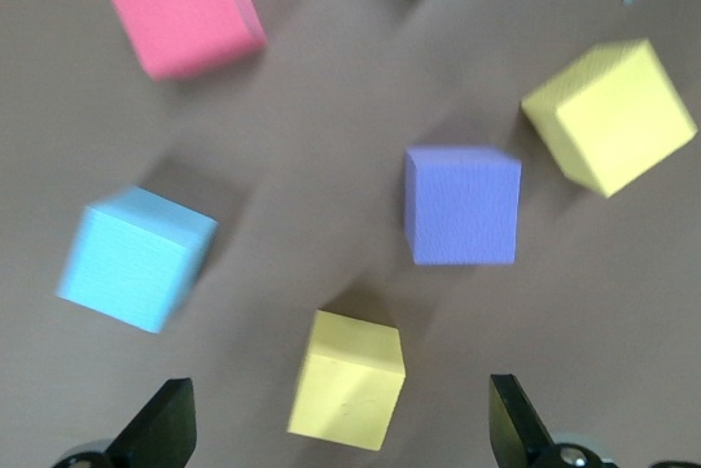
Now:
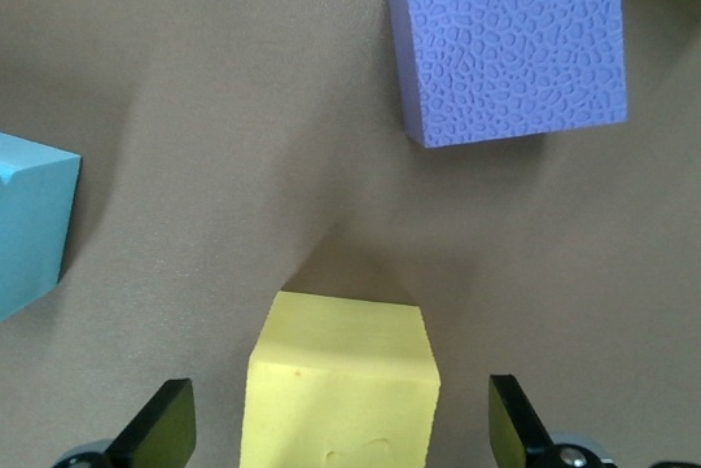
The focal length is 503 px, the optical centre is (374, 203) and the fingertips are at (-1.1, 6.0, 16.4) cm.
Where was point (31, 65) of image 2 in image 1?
[197, 168]
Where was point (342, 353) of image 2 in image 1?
[355, 353]
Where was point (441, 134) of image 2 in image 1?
[422, 257]
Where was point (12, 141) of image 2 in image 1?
[182, 211]
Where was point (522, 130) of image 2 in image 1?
[462, 261]
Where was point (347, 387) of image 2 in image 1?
[356, 372]
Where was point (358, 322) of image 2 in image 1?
[364, 336]
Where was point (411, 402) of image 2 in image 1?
[388, 383]
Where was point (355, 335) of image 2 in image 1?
[362, 343]
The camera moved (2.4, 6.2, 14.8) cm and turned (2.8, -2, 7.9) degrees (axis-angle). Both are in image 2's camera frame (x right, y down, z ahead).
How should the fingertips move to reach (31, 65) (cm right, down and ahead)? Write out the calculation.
Match in image 1: (197, 168)
Lens distortion: small
Corrected for the turn = (197, 168) rotated by (-2.8, 2, -7.9) degrees = (215, 216)
Disparity in x = 215 - 31 = 184 px
Pixels from centre = 215 - 374 = -159 px
Depth = (focal length * move right - pixels from centre * move ahead) / disparity = (503 * 2.4 - (-159) * 14.8) / 184 = (1207.2 - (-2353.2)) / 184 = 3560.4 / 184 = 19.4 cm
Right of the camera = (x - centre x) * depth / focal length = (31 - 374) * 19.4 / 503 = -13.2 cm
Down from the camera = (y - centre y) * depth / focal length = (65 - 203) * 19.4 / 503 = -5.3 cm
From the fingertips = (right, down, depth) - fingertips = (-13.2, -5.3, 19.4) - (-1.1, 6.0, 16.4) = (-12.1, -11.3, 3.0) cm
If I closed now, would that point be between the fingertips? no
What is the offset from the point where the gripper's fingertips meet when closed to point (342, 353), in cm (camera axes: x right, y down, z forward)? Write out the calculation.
Match in image 1: (355, 353)
Lens distortion: small
Corrected for the turn = (355, 353) rotated by (-2.8, 2, -7.9) degrees = (395, 380)
Disparity in x = 395 - 342 = 53 px
Pixels from centre = 395 - 374 = 21 px
Depth = (focal length * move right - pixels from centre * move ahead) / disparity = (503 * 2.4 - 21 * 14.8) / 53 = (1207.2 - 310.8) / 53 = 896.4 / 53 = 16.9 cm
Right of the camera = (x - centre x) * depth / focal length = (342 - 374) * 16.9 / 503 = -1.1 cm
Down from the camera = (y - centre y) * depth / focal length = (353 - 203) * 16.9 / 503 = 5.0 cm
From the fingertips = (right, down, depth) - fingertips = (-1.1, 5.0, 16.9) - (-1.1, 6.0, 16.4) = (0.0, -1.0, 0.5) cm
If I closed now, would that point be between the fingertips? maybe
